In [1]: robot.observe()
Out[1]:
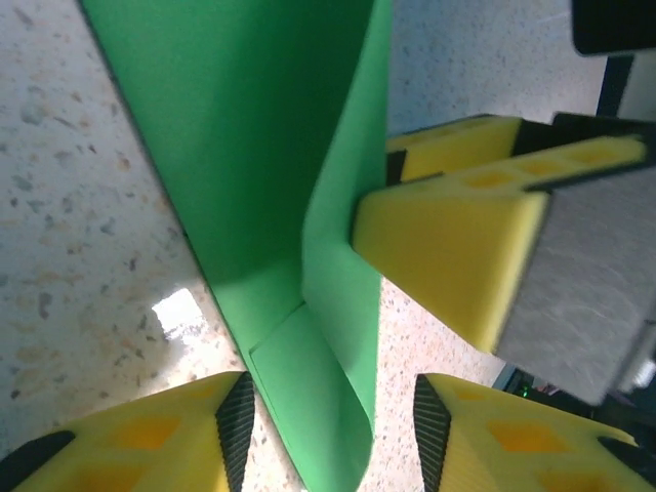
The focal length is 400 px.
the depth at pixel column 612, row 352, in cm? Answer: 8.5
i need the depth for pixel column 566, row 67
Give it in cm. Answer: 34.3
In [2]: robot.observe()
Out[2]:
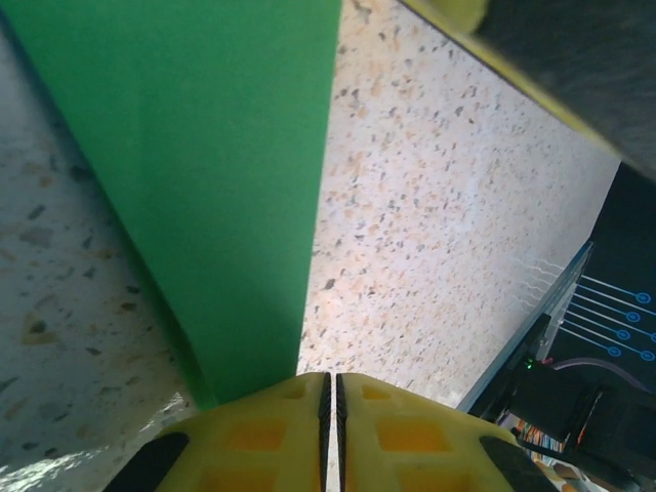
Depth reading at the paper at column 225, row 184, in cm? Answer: 6.1
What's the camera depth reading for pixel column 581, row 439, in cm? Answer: 35.3
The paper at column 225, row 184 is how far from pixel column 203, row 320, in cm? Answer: 2.6
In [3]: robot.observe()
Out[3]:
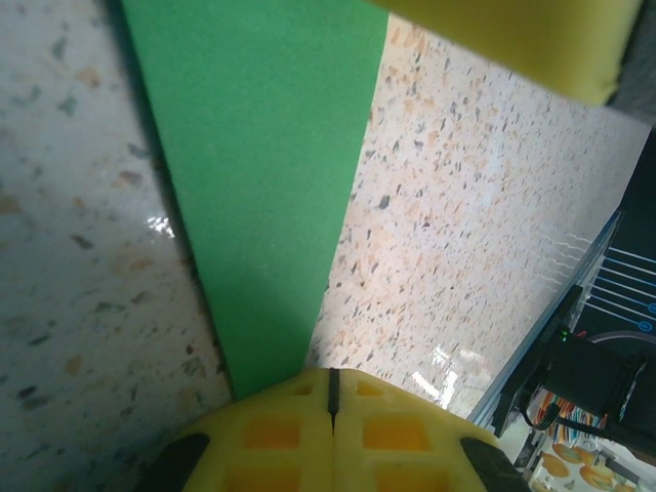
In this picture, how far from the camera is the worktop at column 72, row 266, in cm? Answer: 4.5
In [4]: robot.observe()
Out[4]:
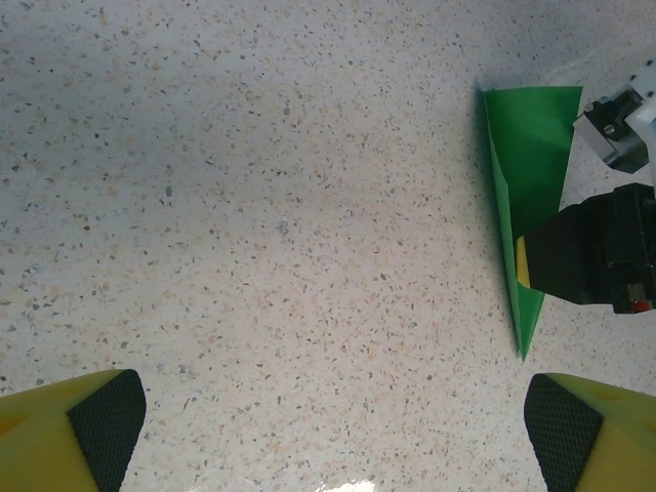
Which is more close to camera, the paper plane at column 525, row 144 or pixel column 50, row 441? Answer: pixel column 50, row 441
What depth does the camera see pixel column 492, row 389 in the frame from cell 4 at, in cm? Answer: 28.6
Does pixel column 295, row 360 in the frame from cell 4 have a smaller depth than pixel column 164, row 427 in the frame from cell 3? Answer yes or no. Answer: no
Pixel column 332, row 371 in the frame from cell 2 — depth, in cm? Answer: 13.1
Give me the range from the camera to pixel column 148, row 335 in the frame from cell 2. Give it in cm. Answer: 7.3
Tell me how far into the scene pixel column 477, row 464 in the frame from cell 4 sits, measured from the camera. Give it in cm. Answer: 27.1
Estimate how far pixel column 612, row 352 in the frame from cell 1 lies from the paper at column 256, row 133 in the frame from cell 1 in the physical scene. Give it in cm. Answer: 9.5
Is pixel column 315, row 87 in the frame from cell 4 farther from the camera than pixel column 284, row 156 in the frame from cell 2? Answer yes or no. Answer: yes
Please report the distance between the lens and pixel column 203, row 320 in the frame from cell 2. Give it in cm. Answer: 7.2
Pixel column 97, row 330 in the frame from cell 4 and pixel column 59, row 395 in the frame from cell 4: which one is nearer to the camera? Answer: pixel column 59, row 395 in the frame from cell 4
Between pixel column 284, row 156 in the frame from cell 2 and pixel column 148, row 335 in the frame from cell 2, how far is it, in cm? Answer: 4.1
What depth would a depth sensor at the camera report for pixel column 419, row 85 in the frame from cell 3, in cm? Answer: 8.2
